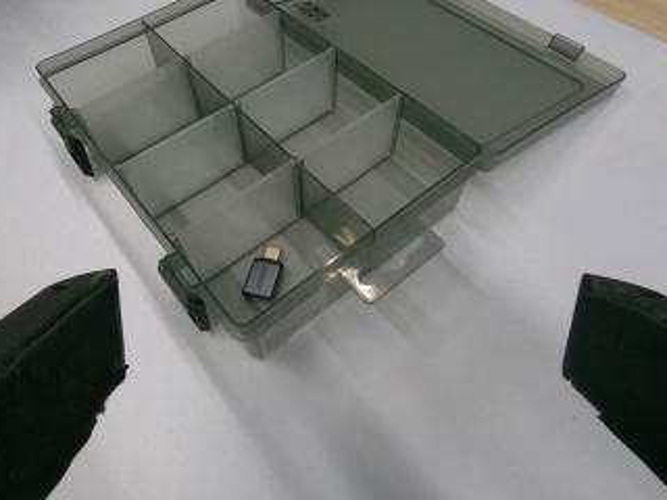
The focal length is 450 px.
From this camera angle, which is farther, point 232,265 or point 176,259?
point 232,265

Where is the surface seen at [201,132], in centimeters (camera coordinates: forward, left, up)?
(21.0, 6.3, 5.6)

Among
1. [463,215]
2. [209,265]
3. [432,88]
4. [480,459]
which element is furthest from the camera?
[432,88]

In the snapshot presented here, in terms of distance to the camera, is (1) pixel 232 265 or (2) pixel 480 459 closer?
(2) pixel 480 459

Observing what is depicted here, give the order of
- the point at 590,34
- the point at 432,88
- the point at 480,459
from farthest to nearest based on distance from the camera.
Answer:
the point at 590,34
the point at 432,88
the point at 480,459

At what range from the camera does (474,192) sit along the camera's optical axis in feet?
0.793

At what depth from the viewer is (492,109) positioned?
269 mm

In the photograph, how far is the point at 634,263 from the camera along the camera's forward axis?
0.221 meters

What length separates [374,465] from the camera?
17.2 cm

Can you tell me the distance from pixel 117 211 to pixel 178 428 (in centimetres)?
12.0

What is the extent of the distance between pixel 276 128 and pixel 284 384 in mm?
136

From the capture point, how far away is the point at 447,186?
0.635 feet

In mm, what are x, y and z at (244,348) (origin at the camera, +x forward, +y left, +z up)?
(194, 39, -43)

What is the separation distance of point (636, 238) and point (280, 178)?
0.569ft

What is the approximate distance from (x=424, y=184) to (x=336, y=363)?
0.106 metres

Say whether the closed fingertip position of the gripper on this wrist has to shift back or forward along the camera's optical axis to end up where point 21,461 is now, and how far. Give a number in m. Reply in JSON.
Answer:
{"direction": "back", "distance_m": 0.056}

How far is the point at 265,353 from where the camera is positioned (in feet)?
0.623

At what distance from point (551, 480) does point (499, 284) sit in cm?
8.1

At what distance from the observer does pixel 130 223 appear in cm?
22.8

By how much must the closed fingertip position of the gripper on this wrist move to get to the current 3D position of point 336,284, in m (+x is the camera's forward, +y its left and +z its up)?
(0.070, -0.001, -0.007)

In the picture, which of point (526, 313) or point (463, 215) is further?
point (463, 215)

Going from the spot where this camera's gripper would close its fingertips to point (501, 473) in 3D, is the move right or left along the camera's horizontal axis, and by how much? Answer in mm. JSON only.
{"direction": "right", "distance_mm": 62}

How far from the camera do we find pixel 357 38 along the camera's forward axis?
0.306 m

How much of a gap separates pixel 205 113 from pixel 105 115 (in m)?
0.055

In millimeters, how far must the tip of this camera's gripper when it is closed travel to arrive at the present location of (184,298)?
86

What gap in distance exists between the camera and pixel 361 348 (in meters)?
0.196

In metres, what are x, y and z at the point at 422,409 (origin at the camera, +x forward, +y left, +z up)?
(0.184, -0.035, -0.064)
